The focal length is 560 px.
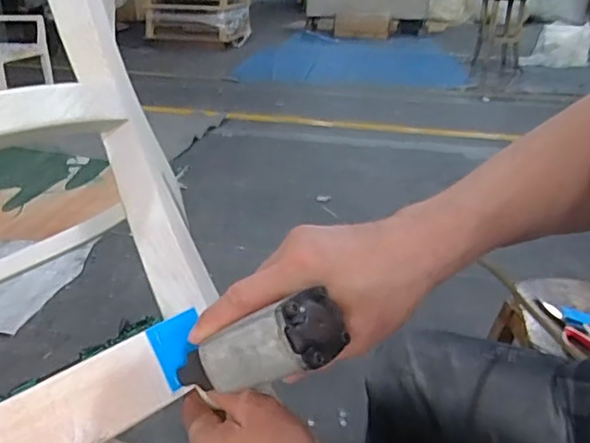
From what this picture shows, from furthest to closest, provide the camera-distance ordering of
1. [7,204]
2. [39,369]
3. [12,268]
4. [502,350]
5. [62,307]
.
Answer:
1. [7,204]
2. [62,307]
3. [39,369]
4. [12,268]
5. [502,350]

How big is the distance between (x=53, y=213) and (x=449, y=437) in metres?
2.011

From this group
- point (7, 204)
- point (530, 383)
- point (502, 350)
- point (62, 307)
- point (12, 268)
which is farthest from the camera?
point (7, 204)

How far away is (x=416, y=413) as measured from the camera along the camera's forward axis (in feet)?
2.222

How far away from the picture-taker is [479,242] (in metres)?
0.378

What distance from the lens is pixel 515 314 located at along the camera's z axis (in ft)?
3.274

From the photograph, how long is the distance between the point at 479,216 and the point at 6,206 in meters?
2.315

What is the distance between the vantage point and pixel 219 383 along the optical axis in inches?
14.07

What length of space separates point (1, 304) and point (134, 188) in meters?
1.483

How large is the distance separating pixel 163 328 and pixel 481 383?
377 mm

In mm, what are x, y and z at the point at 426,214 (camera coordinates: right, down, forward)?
(91, -5, 385)

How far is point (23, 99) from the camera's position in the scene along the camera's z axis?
15.01 inches

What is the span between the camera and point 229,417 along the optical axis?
1.366 feet

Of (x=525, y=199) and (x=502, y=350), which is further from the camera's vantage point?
(x=502, y=350)

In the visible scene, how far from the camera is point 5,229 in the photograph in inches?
91.55

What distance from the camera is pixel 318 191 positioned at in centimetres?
292.6

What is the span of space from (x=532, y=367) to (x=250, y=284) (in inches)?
16.64

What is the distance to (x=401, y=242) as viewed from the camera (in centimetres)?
37.2

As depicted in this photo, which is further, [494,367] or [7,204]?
[7,204]

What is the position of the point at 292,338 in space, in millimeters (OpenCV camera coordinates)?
(-2, 66, 316)

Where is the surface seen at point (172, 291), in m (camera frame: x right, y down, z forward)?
(-0.100, 0.057, 0.453)

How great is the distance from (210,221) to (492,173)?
7.146ft

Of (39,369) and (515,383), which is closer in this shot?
(515,383)
